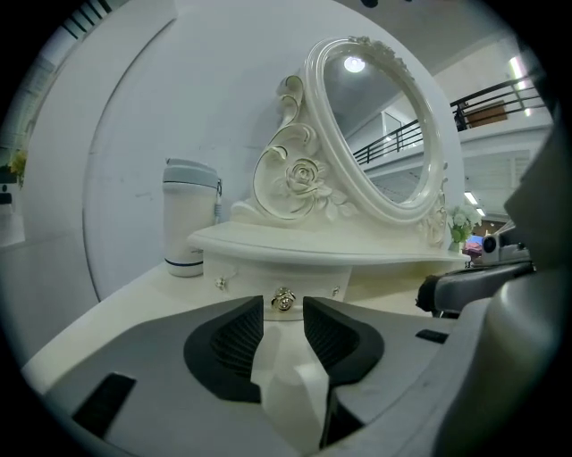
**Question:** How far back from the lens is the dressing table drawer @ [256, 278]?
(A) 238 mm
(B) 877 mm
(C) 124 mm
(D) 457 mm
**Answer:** C

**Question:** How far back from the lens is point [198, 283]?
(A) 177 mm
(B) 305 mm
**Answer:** A

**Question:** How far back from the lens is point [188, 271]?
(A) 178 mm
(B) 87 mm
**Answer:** A

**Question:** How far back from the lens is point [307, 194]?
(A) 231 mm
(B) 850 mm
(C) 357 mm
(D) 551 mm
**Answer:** A

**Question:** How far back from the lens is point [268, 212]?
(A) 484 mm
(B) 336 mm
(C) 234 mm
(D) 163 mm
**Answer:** C

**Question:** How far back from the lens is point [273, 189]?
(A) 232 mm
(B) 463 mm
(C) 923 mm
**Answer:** A

